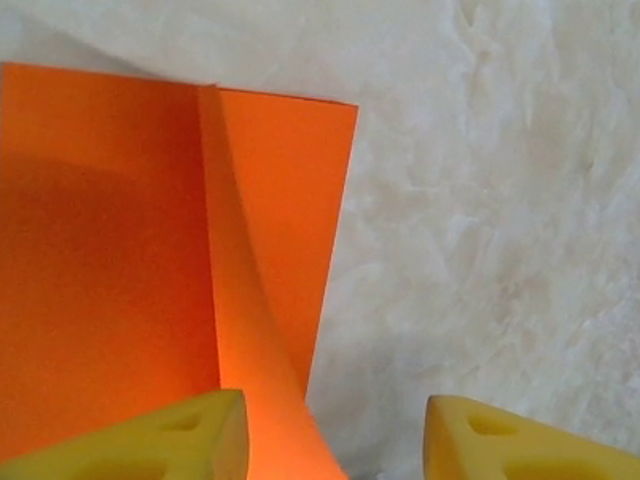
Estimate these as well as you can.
range to the spot at pixel (231, 418):
8.5 cm.
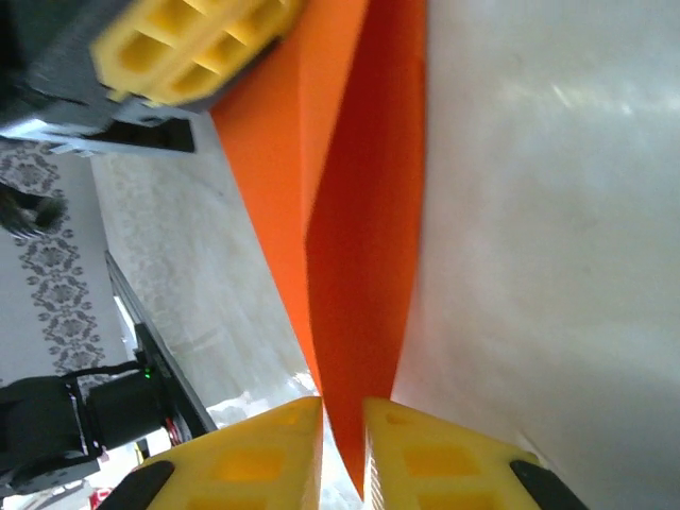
range to the spot at pixel (173, 92):
10.3 cm.
